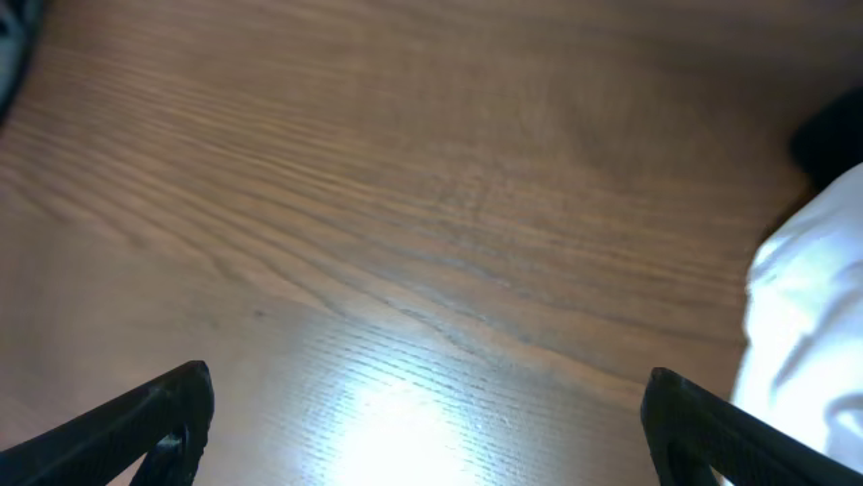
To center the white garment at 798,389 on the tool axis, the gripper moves 17 cm to the right and 7 cm down.
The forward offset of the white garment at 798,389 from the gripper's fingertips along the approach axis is 8 cm.
